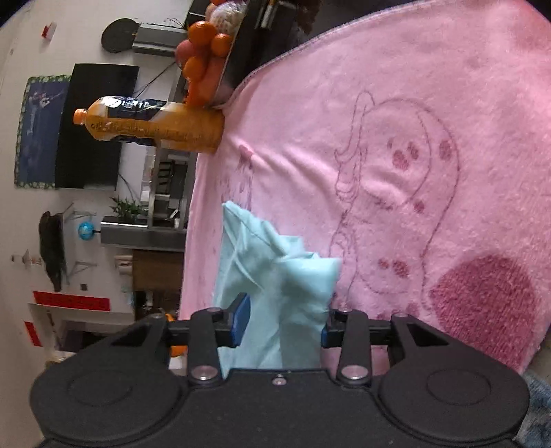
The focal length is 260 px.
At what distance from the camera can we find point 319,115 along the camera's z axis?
17.5 centimetres

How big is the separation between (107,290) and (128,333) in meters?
2.993

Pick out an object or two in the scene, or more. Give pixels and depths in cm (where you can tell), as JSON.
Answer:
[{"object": "orange juice bottle", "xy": [151, 127], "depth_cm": 36.3}, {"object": "pink blanket", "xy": [413, 103], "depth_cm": 10.4}, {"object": "teal garment", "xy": [276, 275]}]

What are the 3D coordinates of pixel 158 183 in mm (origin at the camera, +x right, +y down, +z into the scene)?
(-1120, -504, 2127)

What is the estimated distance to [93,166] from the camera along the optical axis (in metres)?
1.801

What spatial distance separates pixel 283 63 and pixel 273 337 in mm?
275

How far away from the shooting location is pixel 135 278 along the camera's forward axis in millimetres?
2111

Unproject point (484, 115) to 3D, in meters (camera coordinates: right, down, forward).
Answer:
(0.083, -0.051, 0.071)

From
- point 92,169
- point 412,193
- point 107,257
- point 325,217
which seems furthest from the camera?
point 107,257

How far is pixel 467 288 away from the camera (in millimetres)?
80

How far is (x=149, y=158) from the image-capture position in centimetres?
199.4

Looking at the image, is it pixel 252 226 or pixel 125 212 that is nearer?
pixel 252 226

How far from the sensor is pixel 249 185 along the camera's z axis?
285mm

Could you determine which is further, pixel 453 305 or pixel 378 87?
pixel 378 87

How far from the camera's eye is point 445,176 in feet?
0.302

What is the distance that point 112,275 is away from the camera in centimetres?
230.0

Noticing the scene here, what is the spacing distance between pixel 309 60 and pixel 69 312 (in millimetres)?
3708

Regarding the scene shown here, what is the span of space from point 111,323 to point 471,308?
3744 mm
